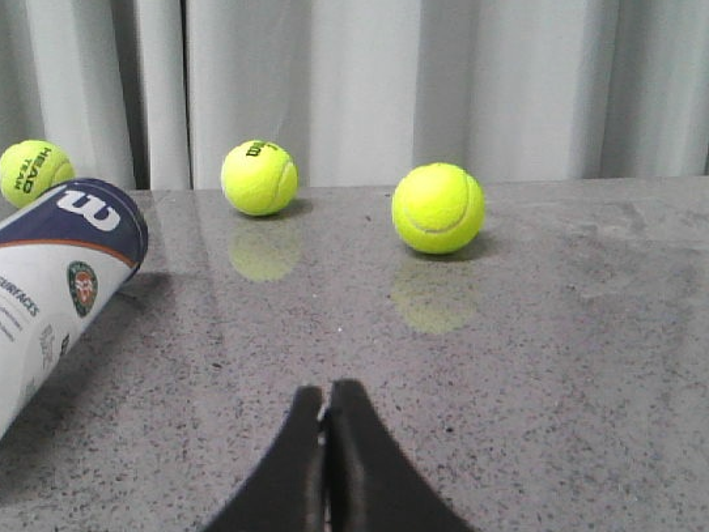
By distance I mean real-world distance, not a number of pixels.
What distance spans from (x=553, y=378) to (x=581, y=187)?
1.216ft

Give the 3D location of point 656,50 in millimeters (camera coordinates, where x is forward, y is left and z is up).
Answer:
(645, -298, 214)

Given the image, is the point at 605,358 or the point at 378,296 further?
the point at 378,296

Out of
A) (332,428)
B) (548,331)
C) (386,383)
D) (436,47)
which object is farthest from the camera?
(436,47)

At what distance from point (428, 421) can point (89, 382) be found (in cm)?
17.3

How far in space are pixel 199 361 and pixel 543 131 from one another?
1.527ft

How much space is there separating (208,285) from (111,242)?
84mm

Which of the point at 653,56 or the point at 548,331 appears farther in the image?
the point at 653,56

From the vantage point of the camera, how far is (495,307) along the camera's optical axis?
0.387 meters

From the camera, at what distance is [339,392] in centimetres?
10.9

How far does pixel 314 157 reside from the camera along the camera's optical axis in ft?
2.238

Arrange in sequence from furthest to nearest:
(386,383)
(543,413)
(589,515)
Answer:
(386,383) > (543,413) > (589,515)

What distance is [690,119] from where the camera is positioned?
0.655m

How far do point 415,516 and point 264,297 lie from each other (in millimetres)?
347

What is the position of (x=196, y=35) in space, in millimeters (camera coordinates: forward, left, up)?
(626, 155, 226)

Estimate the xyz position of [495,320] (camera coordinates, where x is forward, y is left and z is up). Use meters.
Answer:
(0.373, -0.081, -0.032)

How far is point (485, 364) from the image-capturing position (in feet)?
1.076

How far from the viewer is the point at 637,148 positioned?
0.684 meters

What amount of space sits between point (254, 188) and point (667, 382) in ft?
1.170

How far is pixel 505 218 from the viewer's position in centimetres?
55.1

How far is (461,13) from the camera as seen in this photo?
2.091 ft

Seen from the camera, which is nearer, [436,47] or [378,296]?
[378,296]

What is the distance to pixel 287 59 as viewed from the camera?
0.645 m
